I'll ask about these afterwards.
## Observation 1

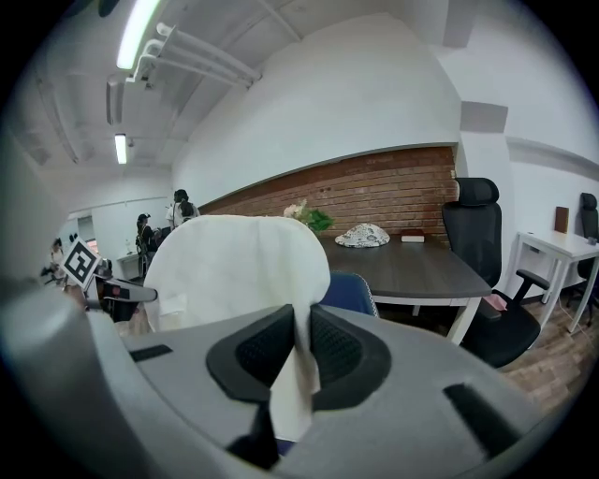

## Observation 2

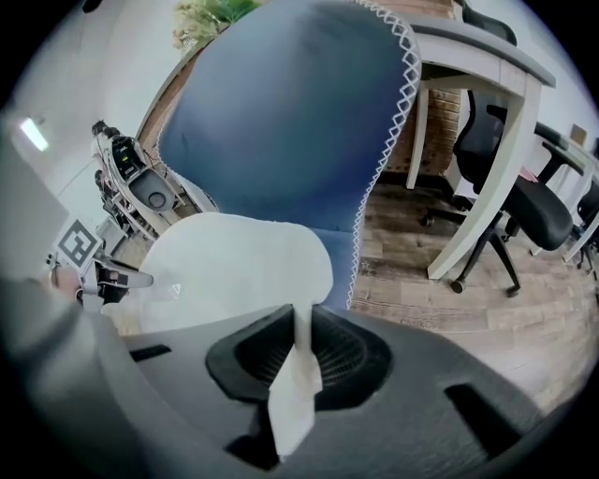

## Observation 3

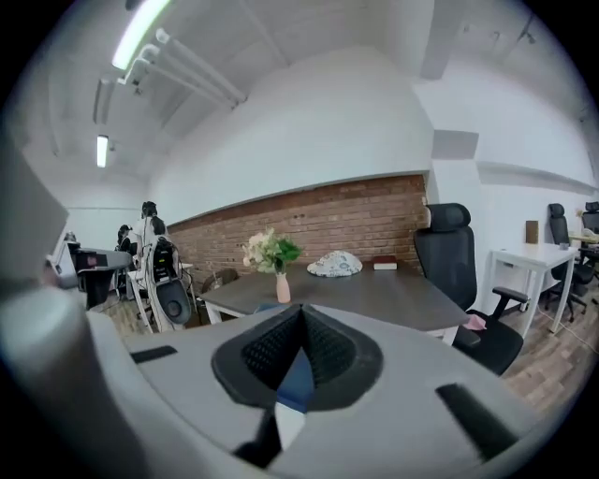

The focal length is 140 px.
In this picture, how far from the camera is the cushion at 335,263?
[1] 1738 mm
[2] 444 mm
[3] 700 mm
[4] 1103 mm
[4]
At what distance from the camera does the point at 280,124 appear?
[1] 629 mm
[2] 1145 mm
[2]
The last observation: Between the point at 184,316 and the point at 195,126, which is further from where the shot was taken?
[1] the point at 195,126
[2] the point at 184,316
[1]
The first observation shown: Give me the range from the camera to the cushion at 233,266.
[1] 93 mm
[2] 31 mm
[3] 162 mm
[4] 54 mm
[3]
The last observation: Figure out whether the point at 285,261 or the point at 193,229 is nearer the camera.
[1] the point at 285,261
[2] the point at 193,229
[1]
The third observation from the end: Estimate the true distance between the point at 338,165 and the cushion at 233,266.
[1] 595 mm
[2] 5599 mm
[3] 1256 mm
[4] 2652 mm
[3]
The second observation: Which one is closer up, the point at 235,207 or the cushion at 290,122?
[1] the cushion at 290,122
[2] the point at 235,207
[1]
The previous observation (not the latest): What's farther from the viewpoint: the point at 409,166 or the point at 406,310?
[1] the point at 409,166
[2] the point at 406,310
[1]
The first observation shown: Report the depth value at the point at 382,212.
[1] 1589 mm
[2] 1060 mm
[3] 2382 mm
[2]
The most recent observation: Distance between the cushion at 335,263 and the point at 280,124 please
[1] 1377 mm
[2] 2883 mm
[1]
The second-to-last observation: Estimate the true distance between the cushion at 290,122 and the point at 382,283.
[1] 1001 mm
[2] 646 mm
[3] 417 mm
[2]
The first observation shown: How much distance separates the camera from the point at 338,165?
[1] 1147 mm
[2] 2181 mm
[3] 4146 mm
[1]
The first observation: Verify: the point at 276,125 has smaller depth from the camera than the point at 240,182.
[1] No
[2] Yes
[2]
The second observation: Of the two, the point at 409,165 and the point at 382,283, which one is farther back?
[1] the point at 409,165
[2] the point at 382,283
[1]
